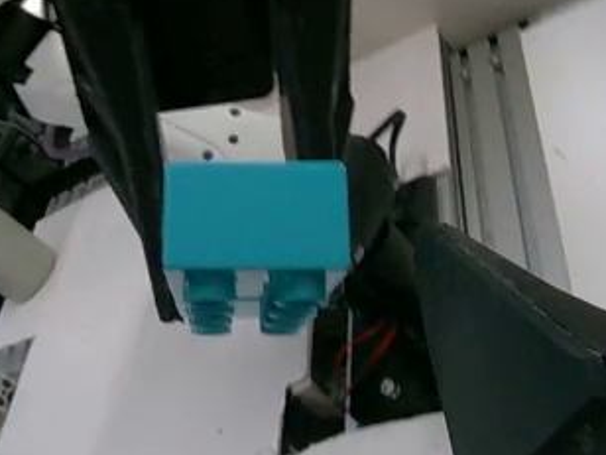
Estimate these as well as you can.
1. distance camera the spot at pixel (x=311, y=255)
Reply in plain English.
About 13.1 cm from the camera.
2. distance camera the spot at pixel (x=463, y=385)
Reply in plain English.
About 12.5 cm from the camera.
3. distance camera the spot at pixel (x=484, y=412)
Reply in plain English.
About 11.5 cm from the camera.
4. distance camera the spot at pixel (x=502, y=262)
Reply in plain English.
About 12.3 cm from the camera.
